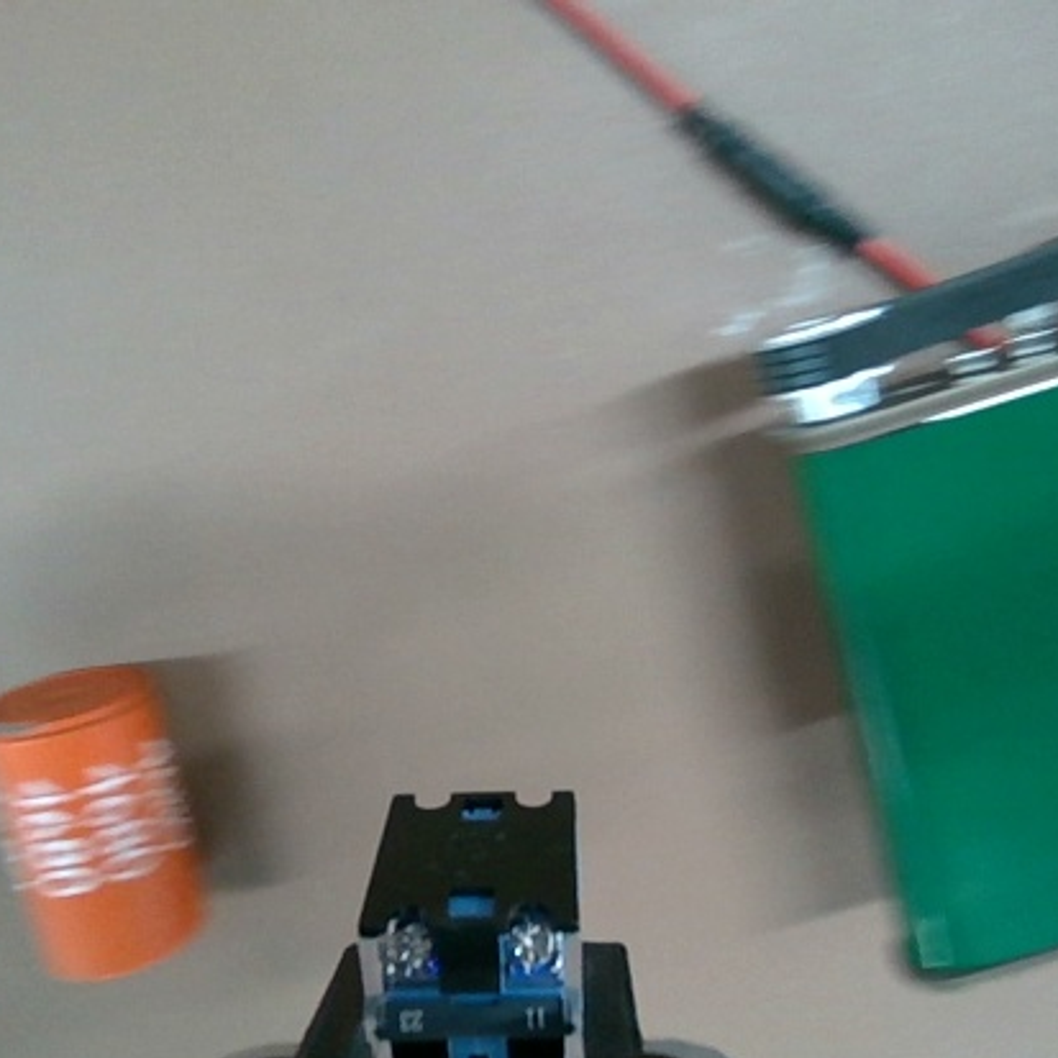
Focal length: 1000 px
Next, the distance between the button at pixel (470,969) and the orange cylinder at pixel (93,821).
~17.8 centimeters
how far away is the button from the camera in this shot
~13.2 centimeters
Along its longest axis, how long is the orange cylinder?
~8.7 centimeters
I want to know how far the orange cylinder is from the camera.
~26.9 centimeters
